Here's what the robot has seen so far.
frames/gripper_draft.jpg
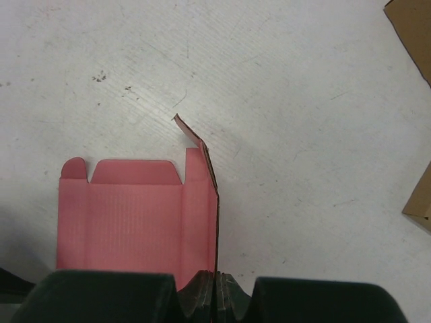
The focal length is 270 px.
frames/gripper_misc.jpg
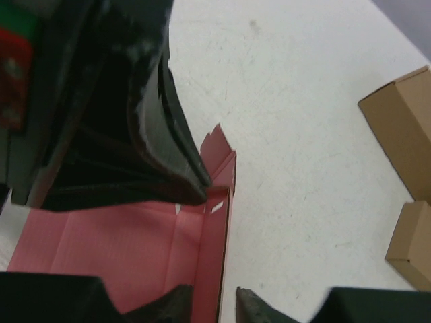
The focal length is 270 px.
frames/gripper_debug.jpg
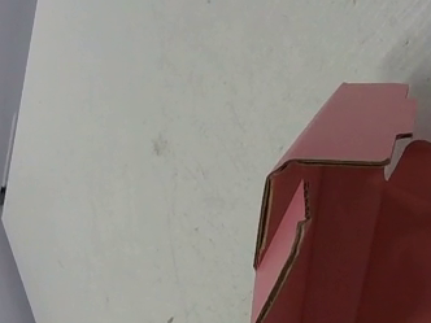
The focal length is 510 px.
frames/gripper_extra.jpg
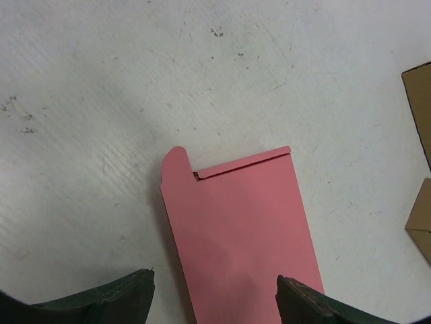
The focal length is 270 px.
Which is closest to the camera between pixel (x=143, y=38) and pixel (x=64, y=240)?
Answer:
pixel (x=64, y=240)
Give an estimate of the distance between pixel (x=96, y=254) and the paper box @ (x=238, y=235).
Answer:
87 mm
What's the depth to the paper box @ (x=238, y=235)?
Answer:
170 mm
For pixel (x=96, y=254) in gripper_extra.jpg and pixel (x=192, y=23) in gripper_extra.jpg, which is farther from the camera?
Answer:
pixel (x=192, y=23) in gripper_extra.jpg
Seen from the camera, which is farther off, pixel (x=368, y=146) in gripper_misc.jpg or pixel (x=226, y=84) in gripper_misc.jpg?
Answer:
pixel (x=368, y=146) in gripper_misc.jpg
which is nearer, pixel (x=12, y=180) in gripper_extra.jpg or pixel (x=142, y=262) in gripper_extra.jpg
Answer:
pixel (x=12, y=180) in gripper_extra.jpg
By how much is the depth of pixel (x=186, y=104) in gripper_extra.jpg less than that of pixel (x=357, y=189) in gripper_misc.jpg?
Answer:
102 mm
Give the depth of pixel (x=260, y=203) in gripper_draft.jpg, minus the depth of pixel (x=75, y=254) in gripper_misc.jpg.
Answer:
54 mm
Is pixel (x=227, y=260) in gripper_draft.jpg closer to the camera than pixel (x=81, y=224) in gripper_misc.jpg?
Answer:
no
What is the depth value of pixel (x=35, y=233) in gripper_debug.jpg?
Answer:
671 mm
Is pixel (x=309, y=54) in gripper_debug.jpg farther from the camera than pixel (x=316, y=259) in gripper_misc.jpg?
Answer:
no
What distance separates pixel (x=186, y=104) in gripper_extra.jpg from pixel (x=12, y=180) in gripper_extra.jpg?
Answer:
114 mm
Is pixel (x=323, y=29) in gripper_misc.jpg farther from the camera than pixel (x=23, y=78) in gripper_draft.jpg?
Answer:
yes
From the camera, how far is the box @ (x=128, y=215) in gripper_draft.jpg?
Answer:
238 mm
